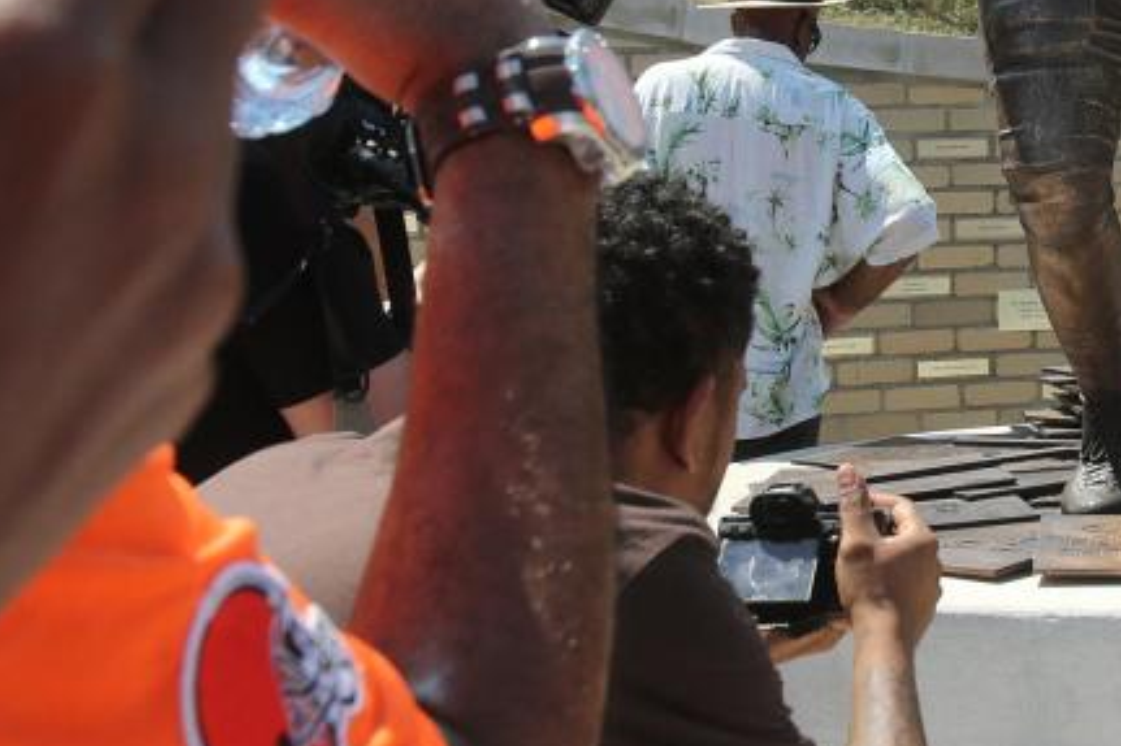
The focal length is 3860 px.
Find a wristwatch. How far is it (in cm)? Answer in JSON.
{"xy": [539, 102], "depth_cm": 127.5}
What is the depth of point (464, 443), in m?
1.25
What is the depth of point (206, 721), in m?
1.11
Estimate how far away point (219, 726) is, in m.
1.12
